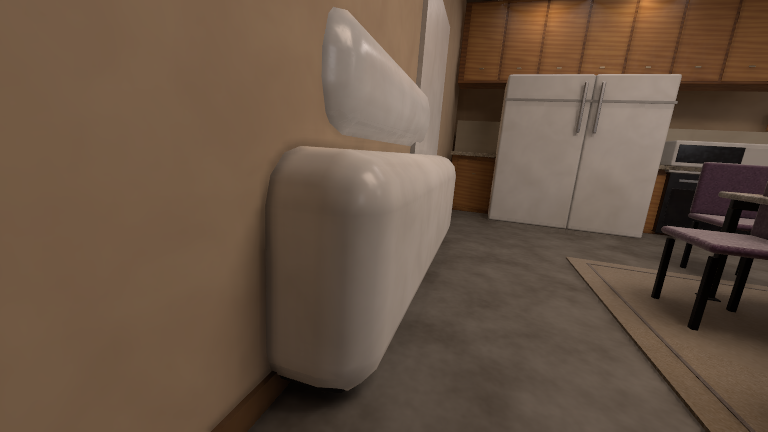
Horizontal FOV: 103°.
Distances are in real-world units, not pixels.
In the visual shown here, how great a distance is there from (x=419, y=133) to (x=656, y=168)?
10.649 ft

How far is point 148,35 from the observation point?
0.548 metres

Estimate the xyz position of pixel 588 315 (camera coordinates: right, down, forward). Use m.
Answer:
(1.195, 0.581, 1.797)

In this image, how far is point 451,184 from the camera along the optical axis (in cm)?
266.2

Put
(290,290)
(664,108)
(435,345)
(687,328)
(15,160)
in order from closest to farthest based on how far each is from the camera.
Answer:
(15,160), (290,290), (435,345), (687,328), (664,108)

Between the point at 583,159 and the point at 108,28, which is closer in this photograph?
the point at 108,28

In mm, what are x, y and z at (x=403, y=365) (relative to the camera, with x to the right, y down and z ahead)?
(80, 613, 1261)

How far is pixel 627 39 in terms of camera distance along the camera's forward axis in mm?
3959

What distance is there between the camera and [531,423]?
1.026 m

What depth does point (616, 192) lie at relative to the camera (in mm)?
3864

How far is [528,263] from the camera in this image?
2.640 m

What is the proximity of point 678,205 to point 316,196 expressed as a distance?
5.111 meters

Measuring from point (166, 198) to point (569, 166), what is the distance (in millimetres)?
4433

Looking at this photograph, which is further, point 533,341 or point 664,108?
point 664,108

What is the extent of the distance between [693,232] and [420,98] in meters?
1.902

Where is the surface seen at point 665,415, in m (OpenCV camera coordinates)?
(1.008, 0.714, 1.100)

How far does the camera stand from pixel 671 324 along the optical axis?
1720 mm

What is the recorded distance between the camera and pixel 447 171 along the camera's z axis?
7.839 feet

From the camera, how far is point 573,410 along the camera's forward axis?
1.093 m

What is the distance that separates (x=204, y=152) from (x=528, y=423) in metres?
1.261

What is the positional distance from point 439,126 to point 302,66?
2833 mm

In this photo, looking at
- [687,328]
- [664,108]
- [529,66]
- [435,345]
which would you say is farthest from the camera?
[529,66]

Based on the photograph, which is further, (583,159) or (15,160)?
(583,159)
